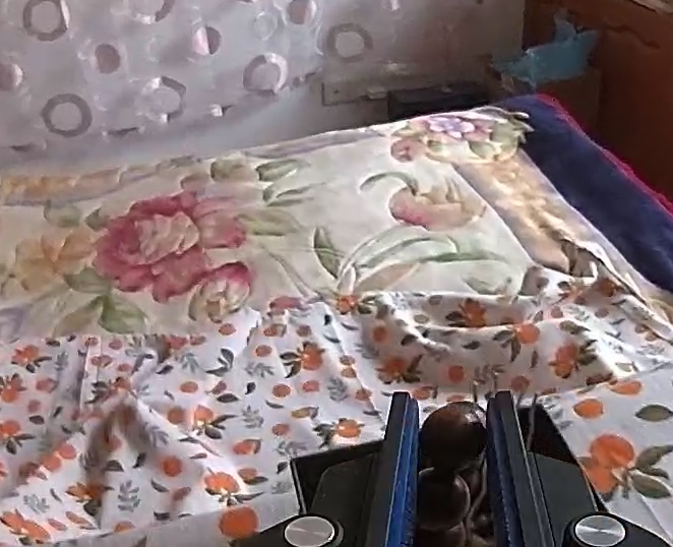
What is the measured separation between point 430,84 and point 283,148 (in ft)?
3.235

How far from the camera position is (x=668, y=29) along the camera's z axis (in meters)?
1.419

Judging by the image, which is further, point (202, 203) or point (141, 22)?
point (141, 22)

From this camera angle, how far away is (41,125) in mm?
1790

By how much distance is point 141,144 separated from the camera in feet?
6.349

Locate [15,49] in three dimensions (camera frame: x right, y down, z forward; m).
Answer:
(-1.001, -0.651, 1.634)

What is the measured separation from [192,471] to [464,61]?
1.828 m

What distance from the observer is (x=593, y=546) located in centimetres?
7.0

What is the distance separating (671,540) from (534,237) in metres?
0.746

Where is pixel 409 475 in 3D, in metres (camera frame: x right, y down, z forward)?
(0.011, 0.033, 0.098)

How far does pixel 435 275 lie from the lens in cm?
90.8

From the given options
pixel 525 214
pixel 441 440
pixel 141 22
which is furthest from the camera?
pixel 141 22

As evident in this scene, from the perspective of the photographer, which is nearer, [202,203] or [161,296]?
[161,296]

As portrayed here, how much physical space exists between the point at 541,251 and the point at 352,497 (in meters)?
0.911

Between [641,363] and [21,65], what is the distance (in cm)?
182.4

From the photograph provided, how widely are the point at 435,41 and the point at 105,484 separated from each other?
71.47 inches

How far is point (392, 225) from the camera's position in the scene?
3.377ft

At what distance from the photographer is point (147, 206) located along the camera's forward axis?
1.123 meters

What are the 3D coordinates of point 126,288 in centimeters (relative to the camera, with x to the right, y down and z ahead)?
(-33.0, 2.4, 94.1)

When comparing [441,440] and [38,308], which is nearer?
[441,440]

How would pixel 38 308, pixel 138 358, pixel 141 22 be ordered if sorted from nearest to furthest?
pixel 138 358 < pixel 38 308 < pixel 141 22

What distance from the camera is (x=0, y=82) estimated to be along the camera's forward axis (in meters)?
1.671

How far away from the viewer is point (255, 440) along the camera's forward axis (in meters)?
0.679
